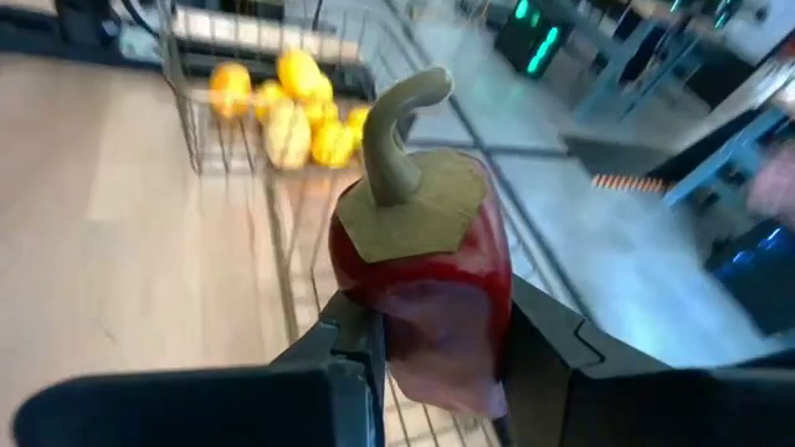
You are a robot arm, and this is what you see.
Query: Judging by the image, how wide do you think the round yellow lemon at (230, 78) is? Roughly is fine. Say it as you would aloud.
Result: Two inches
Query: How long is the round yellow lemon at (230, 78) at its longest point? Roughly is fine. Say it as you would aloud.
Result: Three inches
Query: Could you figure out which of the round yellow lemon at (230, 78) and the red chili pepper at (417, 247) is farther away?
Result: The round yellow lemon
